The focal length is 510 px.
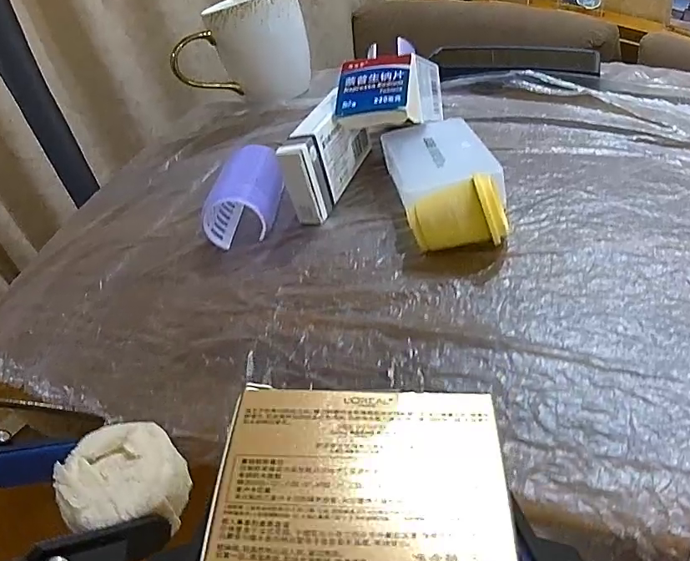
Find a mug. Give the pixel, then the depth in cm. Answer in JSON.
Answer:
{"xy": [262, 39], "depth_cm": 43.9}

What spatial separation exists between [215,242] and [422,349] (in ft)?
0.51

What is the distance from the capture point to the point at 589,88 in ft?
1.20

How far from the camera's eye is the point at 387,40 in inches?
62.19

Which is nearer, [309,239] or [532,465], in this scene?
[532,465]

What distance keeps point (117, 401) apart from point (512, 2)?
1597 mm

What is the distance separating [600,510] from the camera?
0.456ft

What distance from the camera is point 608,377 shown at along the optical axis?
0.18 meters

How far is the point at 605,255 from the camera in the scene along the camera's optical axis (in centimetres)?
22.5

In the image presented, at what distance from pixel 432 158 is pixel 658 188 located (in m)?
0.13

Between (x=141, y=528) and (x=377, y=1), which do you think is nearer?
(x=141, y=528)

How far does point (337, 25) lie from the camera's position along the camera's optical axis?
162.4 centimetres

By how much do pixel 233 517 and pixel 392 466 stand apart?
1.24 inches

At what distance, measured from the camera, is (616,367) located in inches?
7.00

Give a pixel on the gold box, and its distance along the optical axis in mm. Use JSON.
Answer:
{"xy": [362, 528], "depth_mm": 81}

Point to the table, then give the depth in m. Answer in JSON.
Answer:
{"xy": [683, 361], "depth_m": 0.171}

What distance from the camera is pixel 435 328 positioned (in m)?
0.22

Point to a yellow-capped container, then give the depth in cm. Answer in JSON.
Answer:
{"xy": [450, 185], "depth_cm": 24.8}

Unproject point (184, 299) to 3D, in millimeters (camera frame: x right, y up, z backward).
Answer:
(-92, -9, -284)

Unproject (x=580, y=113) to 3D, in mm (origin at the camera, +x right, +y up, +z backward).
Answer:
(170, 131, -340)

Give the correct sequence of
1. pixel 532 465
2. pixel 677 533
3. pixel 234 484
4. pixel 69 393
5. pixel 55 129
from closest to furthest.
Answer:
pixel 234 484
pixel 677 533
pixel 532 465
pixel 69 393
pixel 55 129
